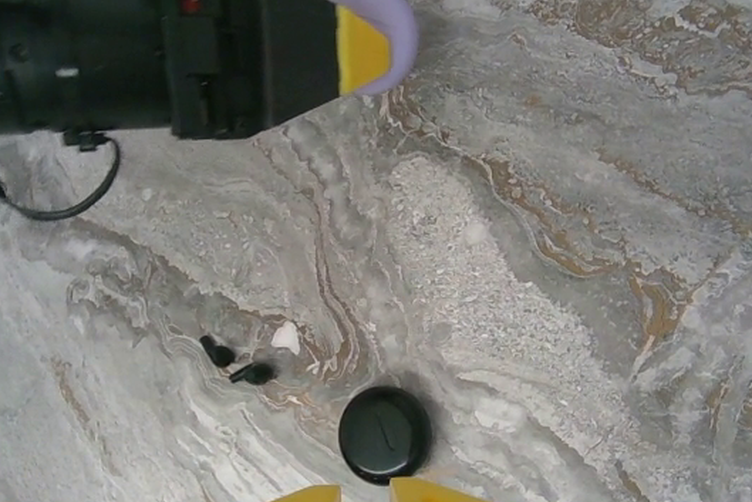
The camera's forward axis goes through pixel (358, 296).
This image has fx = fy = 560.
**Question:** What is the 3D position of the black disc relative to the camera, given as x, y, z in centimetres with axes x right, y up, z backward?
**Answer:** (1.3, -6.7, -27.1)

